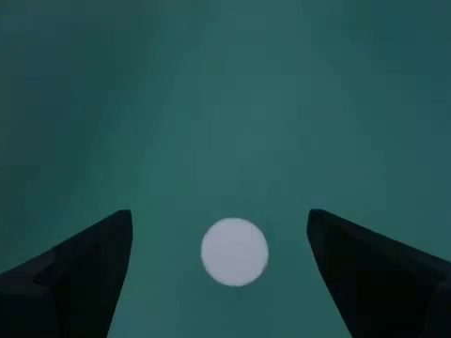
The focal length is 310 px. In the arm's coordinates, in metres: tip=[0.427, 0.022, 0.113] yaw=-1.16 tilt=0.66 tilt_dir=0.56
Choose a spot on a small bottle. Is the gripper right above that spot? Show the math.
Small bottle: at (235, 252)
Spot straight below the gripper: (224, 236)
Error right in the image ≈ 0.004 m
Error up in the image ≈ -0.007 m
Image right, in the arm's axes = (cos(yaw), sin(yaw)) = (cos(-1.16), sin(-1.16)) = (0.399, -0.917)
Image up, in the arm's axes = (-sin(yaw), cos(yaw)) = (0.917, 0.399)
Move = error right · image right + error up · image up = 0.004 · (0.399, -0.917) + (-0.007) · (0.917, 0.399) = (-0.005, -0.006) m
Goal = tip + move = (0.427, 0.022) + (-0.005, -0.006) = (0.422, 0.016) m
Length of the move = √((-0.005)² + (-0.006)²) = 0.008 m
Lined up (within 0.02 m)? 0.008 < 0.02, so yes
